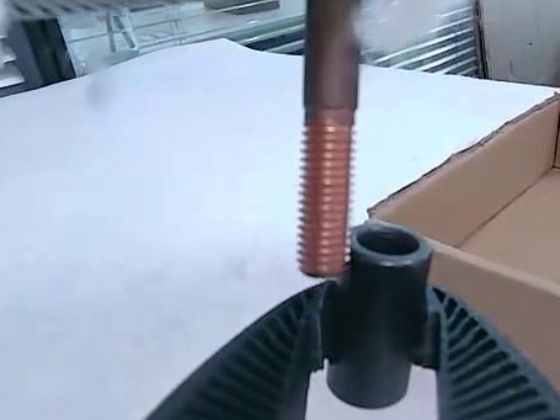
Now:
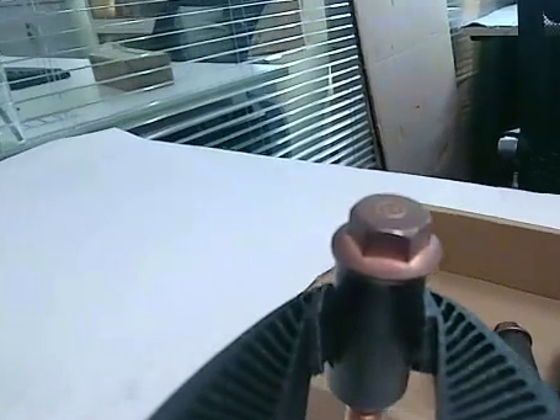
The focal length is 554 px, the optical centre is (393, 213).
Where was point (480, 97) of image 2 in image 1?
out of view
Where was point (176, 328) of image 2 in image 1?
[278, 214]
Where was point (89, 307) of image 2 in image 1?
[190, 189]
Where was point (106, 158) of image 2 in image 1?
[213, 65]
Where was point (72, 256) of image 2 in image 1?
[176, 145]
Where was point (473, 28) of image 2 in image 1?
out of view
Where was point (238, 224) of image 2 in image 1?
hidden
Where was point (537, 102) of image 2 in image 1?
out of view
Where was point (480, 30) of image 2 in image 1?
out of view
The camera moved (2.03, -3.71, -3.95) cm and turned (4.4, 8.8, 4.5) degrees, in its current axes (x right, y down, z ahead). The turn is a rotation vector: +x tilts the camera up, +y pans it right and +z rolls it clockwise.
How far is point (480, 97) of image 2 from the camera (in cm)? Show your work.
Match in image 1: out of view, so can't triangulate
Depth ≈ 156.7 cm
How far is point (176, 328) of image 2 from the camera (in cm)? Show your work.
Match in image 1: (278, 214)
Lens distortion: small
Corrected for the turn = (278, 214) rotated by (-4.4, -8.8, -4.5) degrees = (187, 271)
Disparity in y = 271 − 328 = -57 px
Pixels from centre = 271 − 213 = 58 px
Depth = (focal length × move down − pixels from centre × move ahead) ÷ disparity = (554 × (-3.71) − 58 × (-3.95)) ÷ (-57) = (-2055.34 − (-229.1)) ÷ (-57) = -1826.24 ÷ (-57) = 32.0 cm
